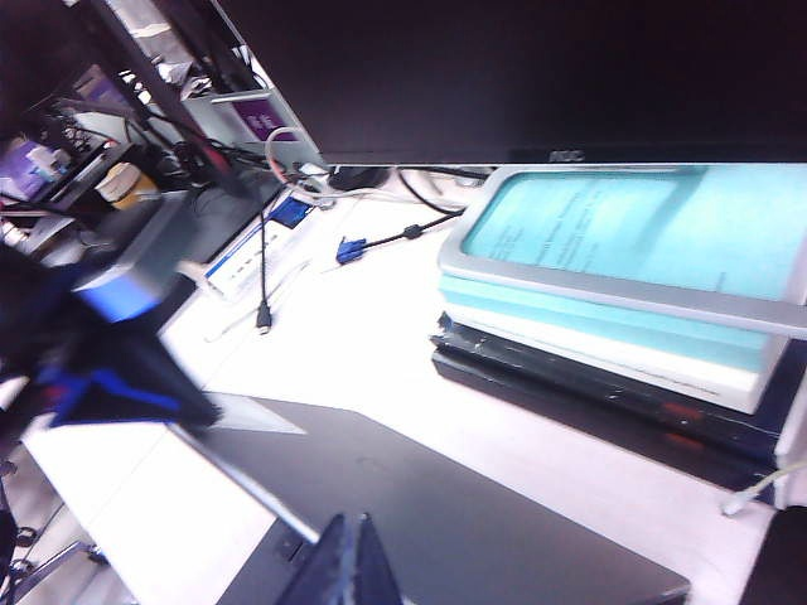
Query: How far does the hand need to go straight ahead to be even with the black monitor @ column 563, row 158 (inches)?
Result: 12.1 in
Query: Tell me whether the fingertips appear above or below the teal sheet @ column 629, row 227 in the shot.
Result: below
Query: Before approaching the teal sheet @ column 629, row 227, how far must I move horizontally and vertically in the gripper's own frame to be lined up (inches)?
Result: 6.6 in to the right and 3.8 in down
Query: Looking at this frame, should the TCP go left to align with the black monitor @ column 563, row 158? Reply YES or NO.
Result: NO
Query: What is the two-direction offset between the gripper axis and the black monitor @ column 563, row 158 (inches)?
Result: 4.0 in to the right and 1.4 in down
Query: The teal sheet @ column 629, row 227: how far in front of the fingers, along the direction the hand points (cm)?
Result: 33.9 cm
